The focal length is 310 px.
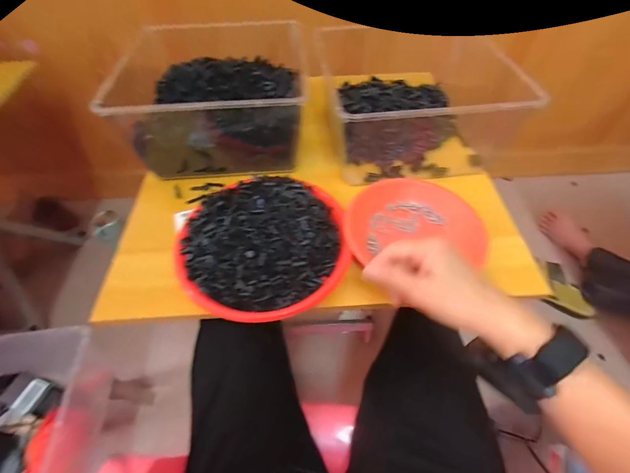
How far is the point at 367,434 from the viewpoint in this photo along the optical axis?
1.479ft

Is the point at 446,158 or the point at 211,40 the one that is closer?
the point at 446,158

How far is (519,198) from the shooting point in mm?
1205

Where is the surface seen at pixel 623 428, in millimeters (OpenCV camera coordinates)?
(211, 131, 213)

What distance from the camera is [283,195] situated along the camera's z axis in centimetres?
47.2

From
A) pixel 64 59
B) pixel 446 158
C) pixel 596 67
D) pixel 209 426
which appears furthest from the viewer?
pixel 596 67

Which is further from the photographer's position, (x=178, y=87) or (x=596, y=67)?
(x=596, y=67)

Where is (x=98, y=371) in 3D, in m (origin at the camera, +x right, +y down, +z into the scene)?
(-0.401, 0.249, 0.583)

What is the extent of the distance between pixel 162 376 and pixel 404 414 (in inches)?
25.87

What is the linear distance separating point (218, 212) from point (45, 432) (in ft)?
1.400

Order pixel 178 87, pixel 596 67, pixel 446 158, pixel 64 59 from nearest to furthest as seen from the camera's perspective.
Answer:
1. pixel 446 158
2. pixel 178 87
3. pixel 64 59
4. pixel 596 67

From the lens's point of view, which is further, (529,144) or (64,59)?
(529,144)

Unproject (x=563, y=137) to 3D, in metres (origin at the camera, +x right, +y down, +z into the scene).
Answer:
(0.916, -0.365, 1.156)

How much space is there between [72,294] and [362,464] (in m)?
1.103

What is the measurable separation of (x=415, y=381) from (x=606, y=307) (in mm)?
830

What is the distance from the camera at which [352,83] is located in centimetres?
65.9

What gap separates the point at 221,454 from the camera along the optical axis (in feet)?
1.180

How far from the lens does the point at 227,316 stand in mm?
382

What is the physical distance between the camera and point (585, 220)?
115.6cm

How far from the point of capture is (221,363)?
1.324 ft

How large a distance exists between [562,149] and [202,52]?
1397 mm

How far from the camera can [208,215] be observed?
454 mm

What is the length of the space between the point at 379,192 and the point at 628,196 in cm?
129.0
